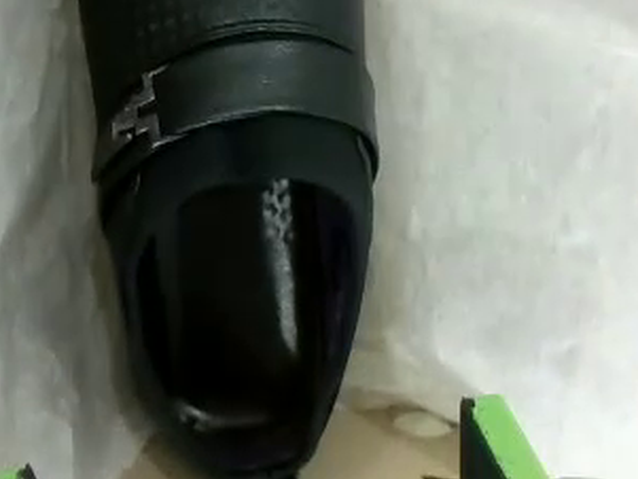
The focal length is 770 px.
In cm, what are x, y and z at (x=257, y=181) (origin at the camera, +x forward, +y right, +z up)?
(19.0, -1.5, 1.4)

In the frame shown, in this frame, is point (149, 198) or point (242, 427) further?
point (242, 427)

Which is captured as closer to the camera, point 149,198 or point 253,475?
point 149,198

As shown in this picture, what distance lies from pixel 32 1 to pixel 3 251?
70 mm

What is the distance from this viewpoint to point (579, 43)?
20.1cm

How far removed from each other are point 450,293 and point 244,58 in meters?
0.10

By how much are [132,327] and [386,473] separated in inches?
4.51

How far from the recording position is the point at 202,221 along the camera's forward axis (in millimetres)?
199

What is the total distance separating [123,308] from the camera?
8.05 inches

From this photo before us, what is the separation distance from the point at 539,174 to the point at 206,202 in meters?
0.09

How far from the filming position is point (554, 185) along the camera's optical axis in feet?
0.69

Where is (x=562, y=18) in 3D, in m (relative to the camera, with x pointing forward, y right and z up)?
(0.202, 0.069, 0.060)

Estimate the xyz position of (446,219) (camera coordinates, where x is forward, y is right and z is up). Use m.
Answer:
(0.228, 0.038, 0.006)

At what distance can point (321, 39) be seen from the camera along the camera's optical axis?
0.647ft

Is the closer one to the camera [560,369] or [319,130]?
[319,130]

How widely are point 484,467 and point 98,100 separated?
0.473ft

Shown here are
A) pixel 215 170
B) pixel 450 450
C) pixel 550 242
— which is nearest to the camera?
pixel 215 170

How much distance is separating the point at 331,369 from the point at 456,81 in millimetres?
90

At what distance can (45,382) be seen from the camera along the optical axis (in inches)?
8.36

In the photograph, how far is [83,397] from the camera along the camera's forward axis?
9.03 inches

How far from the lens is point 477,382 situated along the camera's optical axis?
234 mm

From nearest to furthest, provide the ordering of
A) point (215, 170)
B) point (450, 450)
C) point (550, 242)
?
point (215, 170)
point (550, 242)
point (450, 450)

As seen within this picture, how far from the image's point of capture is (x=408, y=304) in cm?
24.2
